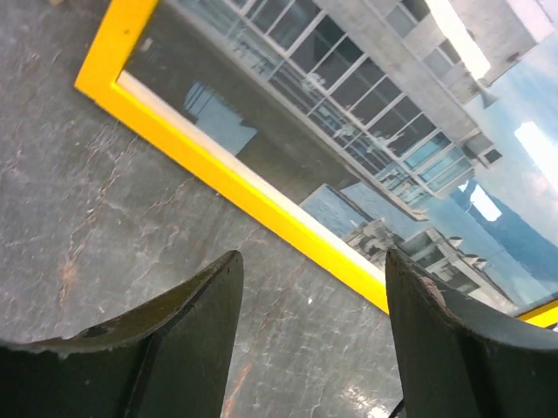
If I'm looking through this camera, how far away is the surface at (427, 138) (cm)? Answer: 25.6cm
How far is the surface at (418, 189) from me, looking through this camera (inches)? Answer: 11.1in
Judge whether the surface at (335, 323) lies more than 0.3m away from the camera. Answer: yes
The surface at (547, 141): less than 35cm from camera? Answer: yes
